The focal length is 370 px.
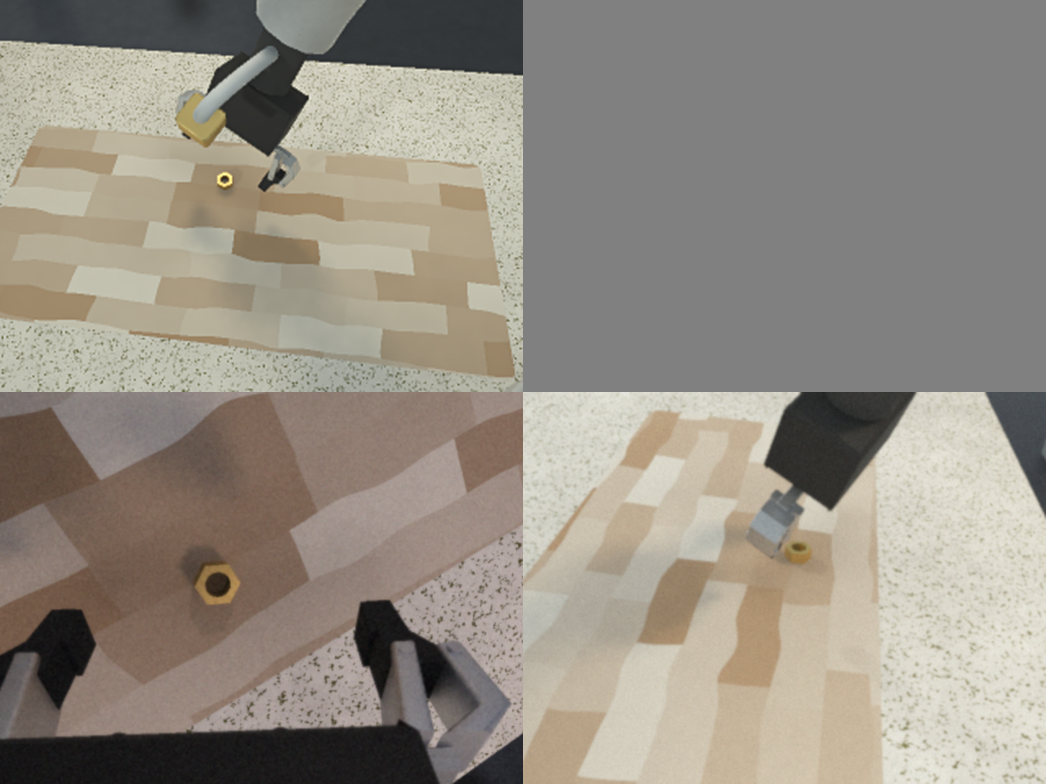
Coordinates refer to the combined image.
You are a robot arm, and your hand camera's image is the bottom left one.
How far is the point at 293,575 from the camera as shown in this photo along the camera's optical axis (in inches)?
7.94

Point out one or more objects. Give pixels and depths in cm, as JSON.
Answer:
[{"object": "nut", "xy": [225, 590], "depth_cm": 18.7}]

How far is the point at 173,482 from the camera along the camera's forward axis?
0.568 ft

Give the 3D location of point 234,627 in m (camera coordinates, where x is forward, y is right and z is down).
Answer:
(0.200, -0.014, 0.021)

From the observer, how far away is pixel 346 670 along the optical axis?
22.8 centimetres

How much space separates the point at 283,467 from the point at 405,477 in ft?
0.233

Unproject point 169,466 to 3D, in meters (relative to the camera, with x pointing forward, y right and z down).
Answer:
(0.171, -0.042, -0.055)

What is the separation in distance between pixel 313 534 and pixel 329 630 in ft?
0.189

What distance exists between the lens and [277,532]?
0.633 ft

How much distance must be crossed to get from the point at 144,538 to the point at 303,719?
14.2 cm

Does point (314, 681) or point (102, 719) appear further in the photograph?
point (314, 681)

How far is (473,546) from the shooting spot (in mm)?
230

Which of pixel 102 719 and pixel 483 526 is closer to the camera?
pixel 102 719

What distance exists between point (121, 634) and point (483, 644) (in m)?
0.232

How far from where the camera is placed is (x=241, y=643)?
204 mm

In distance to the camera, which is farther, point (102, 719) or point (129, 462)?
point (102, 719)

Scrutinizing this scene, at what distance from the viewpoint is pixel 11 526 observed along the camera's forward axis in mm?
160

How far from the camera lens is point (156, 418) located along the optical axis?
16.5cm
